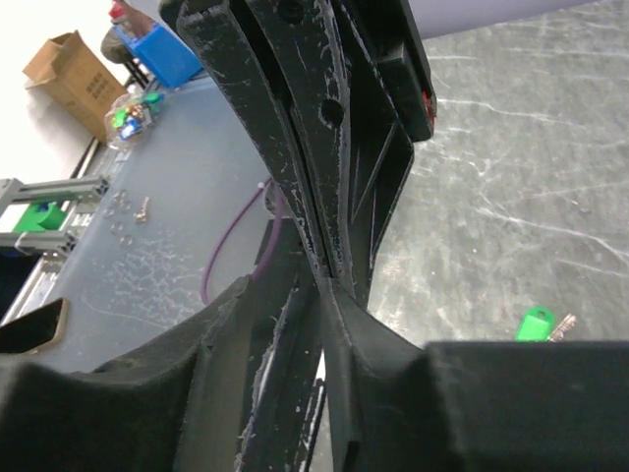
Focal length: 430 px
How much farther off is the spot at (285, 248) than the spot at (320, 154)?
[A] 36 centimeters
[B] 51 centimeters
-> [A] 36 centimeters
Compute the depth of the spot at (95, 143) in camera coordinates.
[A] 123 centimeters
[B] 266 centimeters
[C] 574 centimeters
[D] 57 centimeters
-> [B] 266 centimeters
ok so the spot at (439, 268) and the spot at (75, 73), which one is further away from the camera in this shot
[A] the spot at (439, 268)
[B] the spot at (75, 73)
-> [B] the spot at (75, 73)
